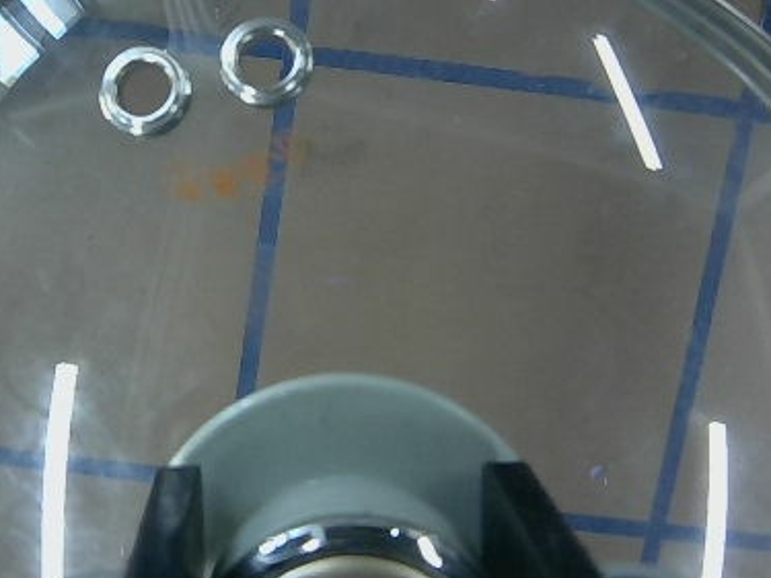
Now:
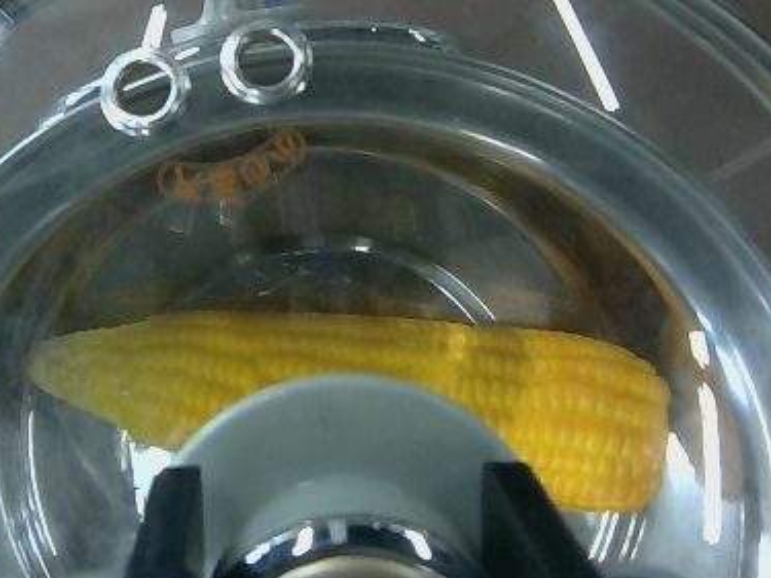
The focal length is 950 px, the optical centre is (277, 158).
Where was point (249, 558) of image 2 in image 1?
moved
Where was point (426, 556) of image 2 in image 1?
moved
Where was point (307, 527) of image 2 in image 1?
moved
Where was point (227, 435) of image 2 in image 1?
moved
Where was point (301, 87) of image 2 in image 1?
out of view
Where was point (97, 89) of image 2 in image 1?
out of view
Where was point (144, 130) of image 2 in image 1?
out of view
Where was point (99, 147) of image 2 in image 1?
out of view
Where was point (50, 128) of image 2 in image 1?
out of view
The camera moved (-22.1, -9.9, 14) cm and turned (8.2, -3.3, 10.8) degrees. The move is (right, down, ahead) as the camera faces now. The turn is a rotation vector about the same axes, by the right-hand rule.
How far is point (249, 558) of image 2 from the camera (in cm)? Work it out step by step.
Match in image 1: it moved, so can't triangulate
Estimated depth ≈ 13.6 cm
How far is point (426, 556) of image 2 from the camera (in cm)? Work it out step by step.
Match in image 1: it moved, so can't triangulate
Estimated depth ≈ 13.2 cm
